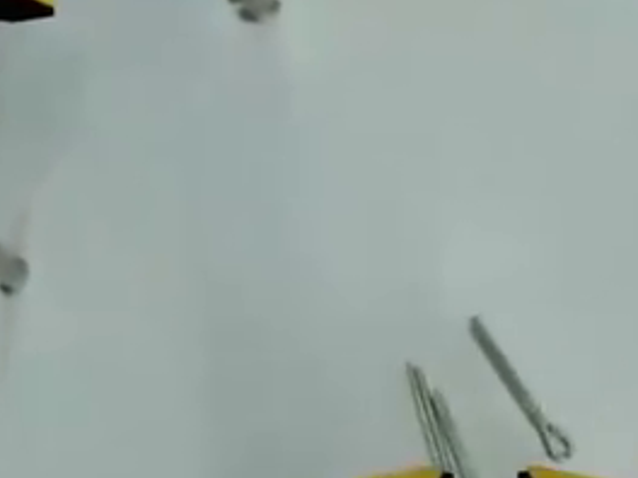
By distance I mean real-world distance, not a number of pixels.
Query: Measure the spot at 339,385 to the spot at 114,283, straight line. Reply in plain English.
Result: I'd say 0.103 m.
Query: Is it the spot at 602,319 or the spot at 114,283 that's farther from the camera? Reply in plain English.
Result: Looks like the spot at 114,283.
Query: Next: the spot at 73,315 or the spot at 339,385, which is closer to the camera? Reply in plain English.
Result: The spot at 339,385 is the nearer one.
